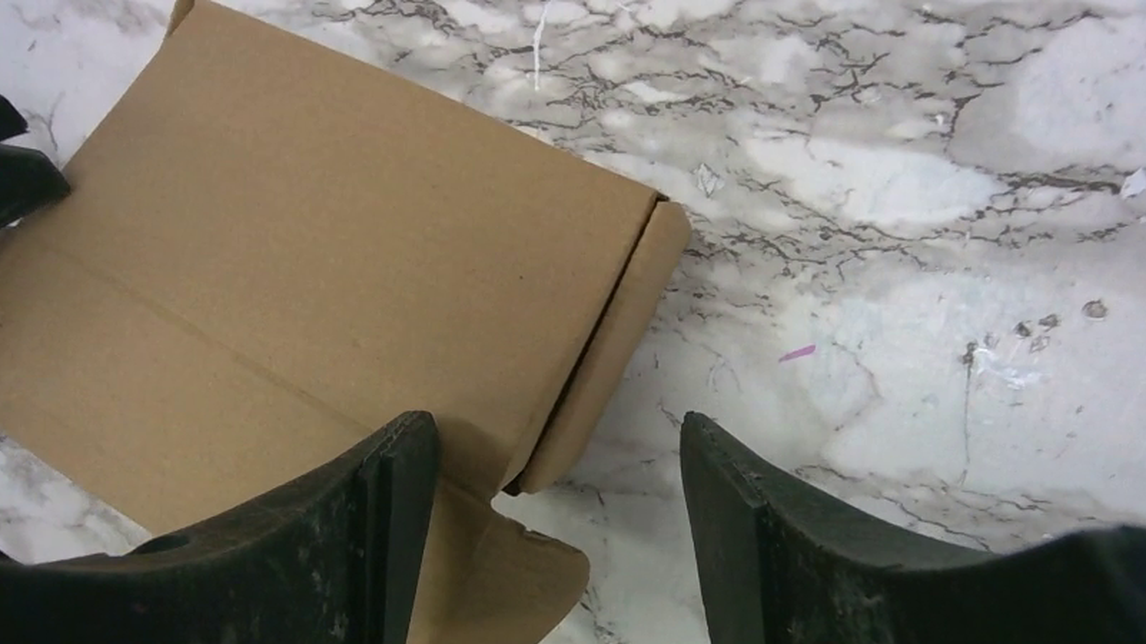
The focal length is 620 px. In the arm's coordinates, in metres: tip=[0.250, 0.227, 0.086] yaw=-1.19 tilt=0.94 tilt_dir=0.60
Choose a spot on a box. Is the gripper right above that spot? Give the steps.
Box: at (324, 258)
Going straight down, the gripper lands at: (585, 418)
Gap right in the picture ≈ -0.067 m
Gap up in the picture ≈ 0.044 m
Picture right, in the arm's axes = (cos(yaw), sin(yaw)) = (cos(-1.19), sin(-1.19)) = (0.372, -0.928)
Picture up, in the arm's axes = (-sin(yaw), cos(yaw)) = (0.928, 0.372)
Move = gap right × picture right + gap up × picture up = -0.067 × (0.372, -0.928) + 0.044 × (0.928, 0.372) = (0.016, 0.079) m
Goal = tip + move = (0.250, 0.227) + (0.016, 0.079) = (0.266, 0.306) m
Length of the move = √(0.016² + 0.079²) = 0.081 m
Lined up (within 0.02 m)? 0.081 ≥ 0.02, so no
